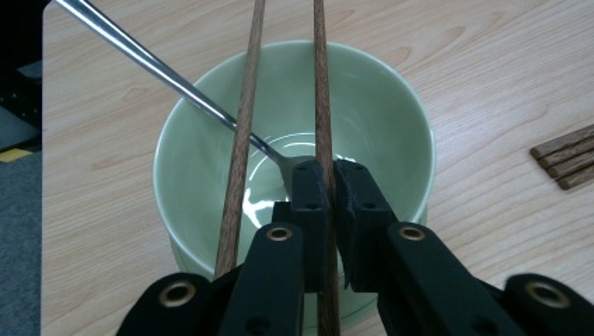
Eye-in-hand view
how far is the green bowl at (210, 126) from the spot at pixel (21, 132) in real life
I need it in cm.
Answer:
125.7 cm.
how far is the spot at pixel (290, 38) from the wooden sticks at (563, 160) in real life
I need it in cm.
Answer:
21.2 cm.
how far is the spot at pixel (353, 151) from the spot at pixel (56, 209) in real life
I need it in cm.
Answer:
20.3 cm.
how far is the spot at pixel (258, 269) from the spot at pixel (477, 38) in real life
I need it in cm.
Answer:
26.4 cm.
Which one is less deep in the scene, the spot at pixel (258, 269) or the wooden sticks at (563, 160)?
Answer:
The spot at pixel (258, 269).
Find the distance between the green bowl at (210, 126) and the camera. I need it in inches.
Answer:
6.4 in.
